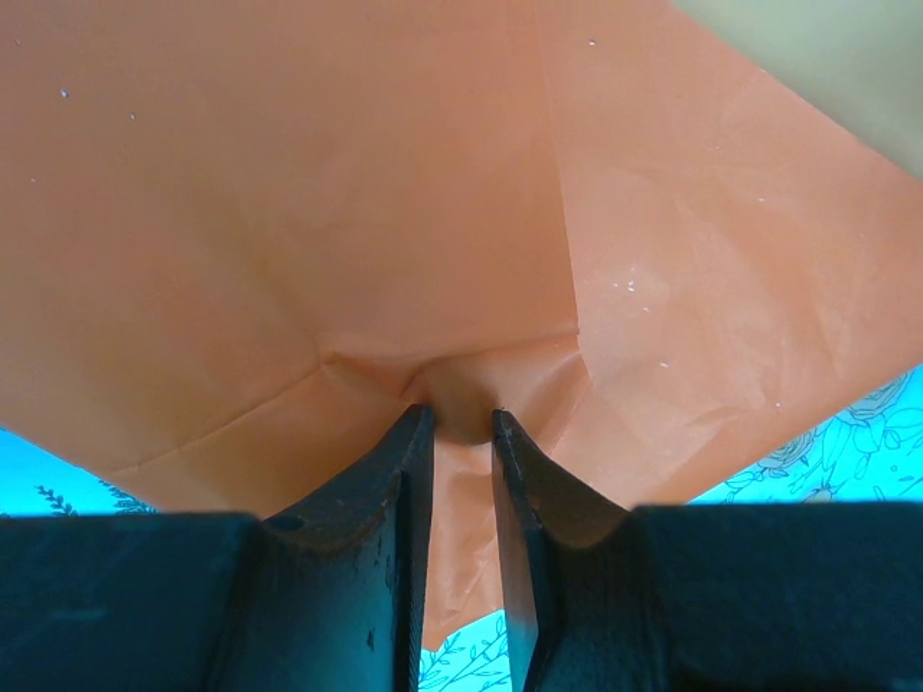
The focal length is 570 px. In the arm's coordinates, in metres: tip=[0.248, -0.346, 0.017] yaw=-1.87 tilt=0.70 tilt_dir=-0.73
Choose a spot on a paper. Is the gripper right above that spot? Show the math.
Paper: pixel (296, 219)
Spot straight below the gripper: (458, 415)
Offset right in the image ≈ -0.038 m
Offset up in the image ≈ 0.051 m
Image right, in the arm's axes = (cos(yaw), sin(yaw)) = (cos(-1.87), sin(-1.87)) = (-0.295, -0.956)
Image up, in the arm's axes = (-sin(yaw), cos(yaw)) = (0.956, -0.295)
Move = offset right * image right + offset up * image up = -0.038 * (-0.295, -0.956) + 0.051 * (0.956, -0.295) = (0.060, 0.021) m
Goal = tip + move = (0.248, -0.346) + (0.060, 0.021) = (0.308, -0.325) m
Length of the move = sqrt(0.060^2 + 0.021^2) = 0.064 m
Lined up (within 0.02 m)? 0.064 >= 0.02, so no
